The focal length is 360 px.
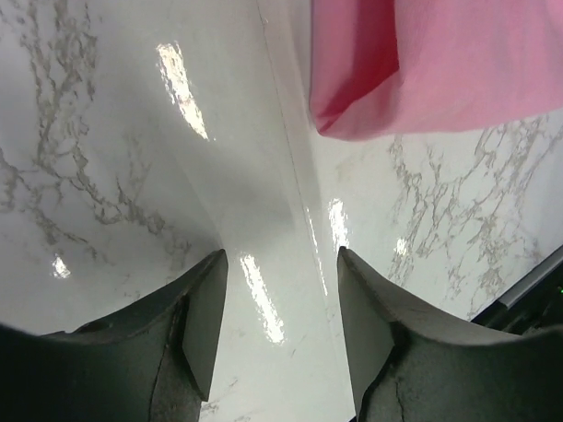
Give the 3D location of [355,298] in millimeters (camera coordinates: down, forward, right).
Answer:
(28, 113, 23)

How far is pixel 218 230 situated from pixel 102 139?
0.055 meters

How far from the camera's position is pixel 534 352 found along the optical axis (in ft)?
0.122

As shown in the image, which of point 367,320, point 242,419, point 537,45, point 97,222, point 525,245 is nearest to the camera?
point 367,320

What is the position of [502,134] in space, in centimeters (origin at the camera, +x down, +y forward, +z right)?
(-4.9, 22.9, 14.2)

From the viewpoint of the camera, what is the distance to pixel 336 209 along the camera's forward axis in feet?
0.583

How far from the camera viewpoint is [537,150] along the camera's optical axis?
0.864 feet

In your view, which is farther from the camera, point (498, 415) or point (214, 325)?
point (214, 325)

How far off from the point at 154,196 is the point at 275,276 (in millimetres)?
74

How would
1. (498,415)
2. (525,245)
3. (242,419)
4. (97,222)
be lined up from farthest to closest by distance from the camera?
(525,245) > (242,419) > (97,222) > (498,415)

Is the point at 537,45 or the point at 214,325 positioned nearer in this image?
the point at 214,325

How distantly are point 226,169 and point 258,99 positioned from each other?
0.093 ft

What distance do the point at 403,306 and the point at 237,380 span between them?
0.136 meters

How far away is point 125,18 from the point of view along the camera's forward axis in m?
0.101

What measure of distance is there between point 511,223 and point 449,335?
27.9cm

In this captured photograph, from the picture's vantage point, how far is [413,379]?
0.205ft

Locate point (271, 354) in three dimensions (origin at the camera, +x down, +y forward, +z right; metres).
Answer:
(0.079, 0.198, -0.006)

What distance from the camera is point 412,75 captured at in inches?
4.31

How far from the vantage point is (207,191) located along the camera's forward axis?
137 millimetres

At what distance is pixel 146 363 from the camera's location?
0.211ft

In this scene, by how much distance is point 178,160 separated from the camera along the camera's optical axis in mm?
126

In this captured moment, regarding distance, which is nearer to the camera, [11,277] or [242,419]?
[11,277]
